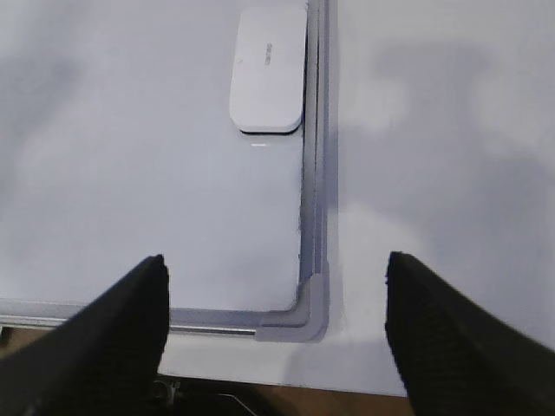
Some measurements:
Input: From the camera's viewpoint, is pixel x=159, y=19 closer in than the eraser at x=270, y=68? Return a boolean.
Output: false
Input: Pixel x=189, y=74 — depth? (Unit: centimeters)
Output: 40.8 cm
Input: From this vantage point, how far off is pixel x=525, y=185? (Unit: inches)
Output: 13.5 in
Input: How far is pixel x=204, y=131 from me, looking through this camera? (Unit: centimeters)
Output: 38.2 cm
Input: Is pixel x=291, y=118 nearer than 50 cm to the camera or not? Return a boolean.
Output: true
